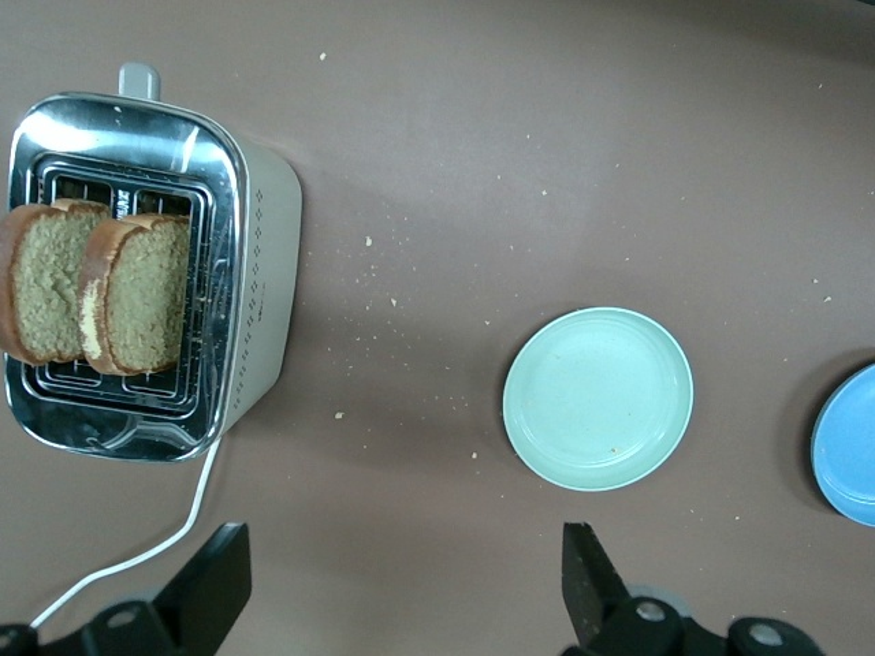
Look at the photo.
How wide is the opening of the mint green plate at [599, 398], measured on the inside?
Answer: about 19 cm
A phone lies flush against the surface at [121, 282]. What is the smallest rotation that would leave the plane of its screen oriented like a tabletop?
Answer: about 77 deg
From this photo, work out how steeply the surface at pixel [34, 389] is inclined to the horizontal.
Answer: about 4 deg
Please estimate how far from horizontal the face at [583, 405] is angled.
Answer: about 1 deg
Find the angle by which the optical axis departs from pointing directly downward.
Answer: about 10 deg
